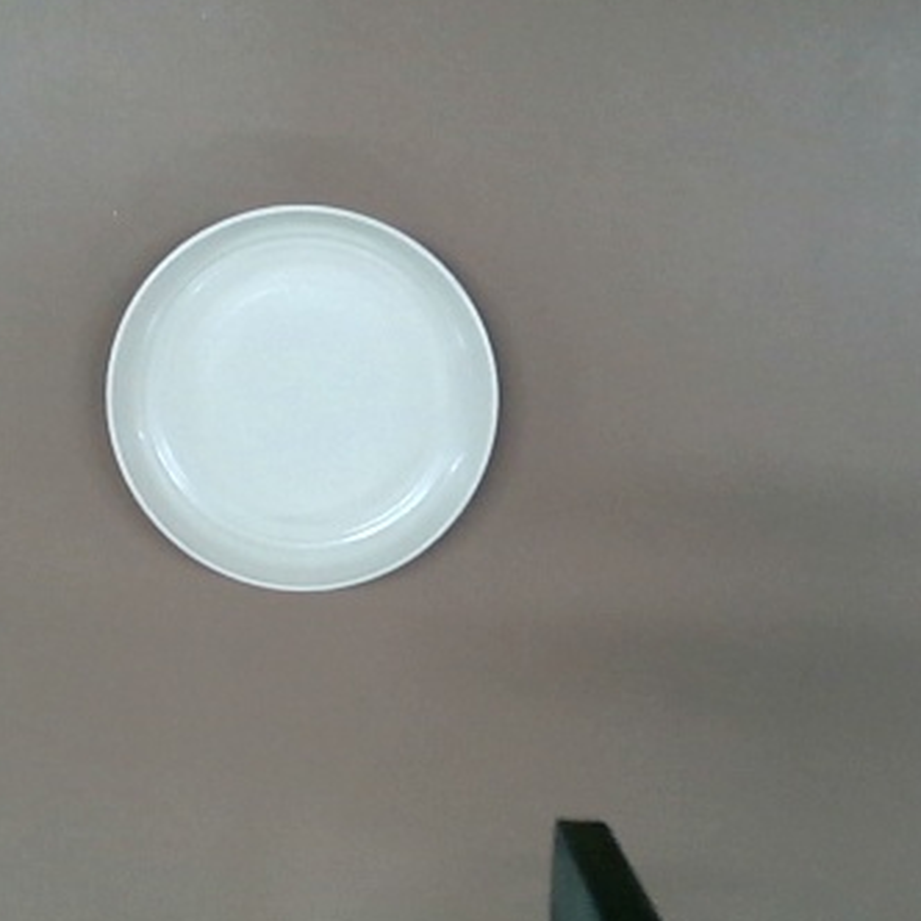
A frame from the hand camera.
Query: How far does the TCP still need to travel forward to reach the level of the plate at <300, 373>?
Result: Approx. 16.0 in
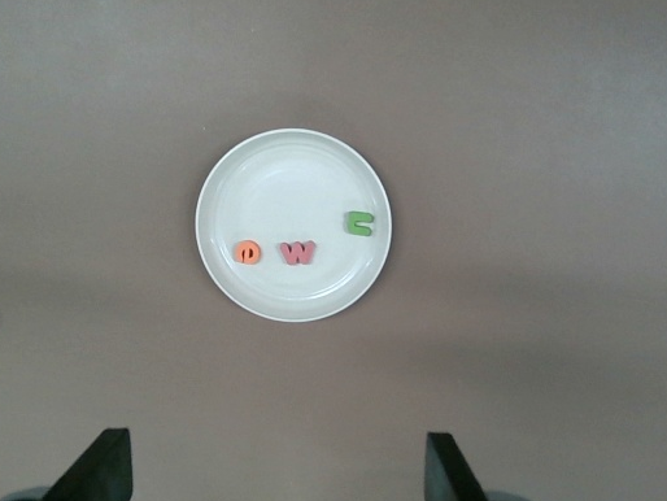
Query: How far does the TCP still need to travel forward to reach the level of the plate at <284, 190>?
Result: Approx. 14.5 in
